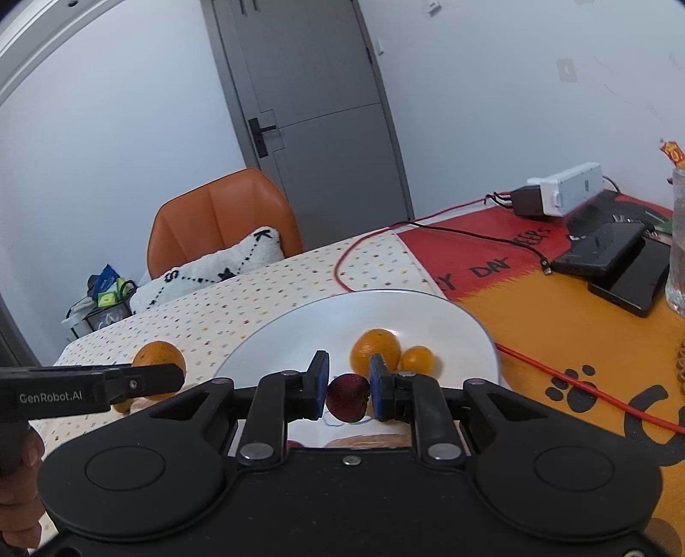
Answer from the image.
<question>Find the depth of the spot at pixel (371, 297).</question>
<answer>around 0.28 m</answer>
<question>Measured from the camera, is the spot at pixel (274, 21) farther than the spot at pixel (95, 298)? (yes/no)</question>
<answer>no</answer>
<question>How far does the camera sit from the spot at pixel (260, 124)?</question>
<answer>around 1.58 m</answer>
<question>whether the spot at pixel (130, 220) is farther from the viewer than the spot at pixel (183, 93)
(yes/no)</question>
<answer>yes</answer>
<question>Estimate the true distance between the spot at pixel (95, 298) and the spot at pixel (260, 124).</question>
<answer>around 1.54 m</answer>
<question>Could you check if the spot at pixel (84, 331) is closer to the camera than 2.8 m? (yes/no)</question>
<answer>yes</answer>
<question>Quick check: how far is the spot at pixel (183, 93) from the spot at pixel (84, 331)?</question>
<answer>around 1.73 m</answer>
